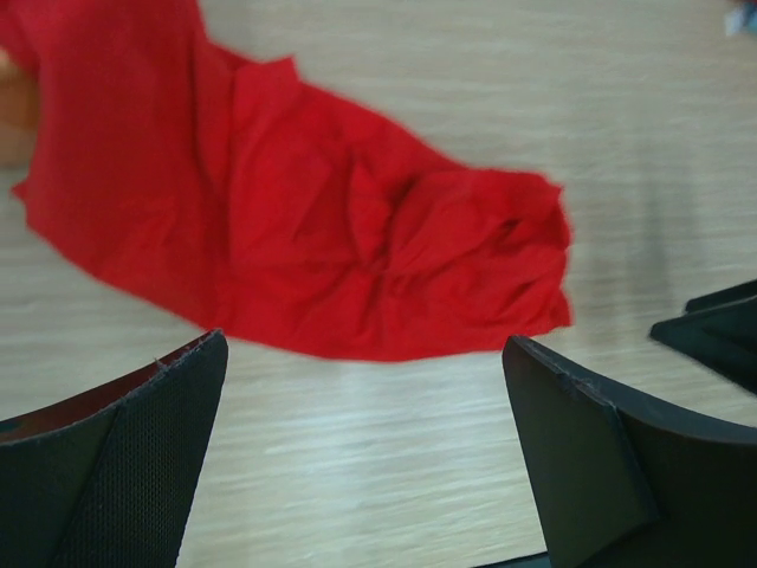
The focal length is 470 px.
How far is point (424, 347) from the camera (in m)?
0.387
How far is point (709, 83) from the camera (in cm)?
49.3
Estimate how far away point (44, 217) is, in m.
0.302
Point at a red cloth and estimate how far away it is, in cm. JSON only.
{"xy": [232, 194], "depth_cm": 34.4}
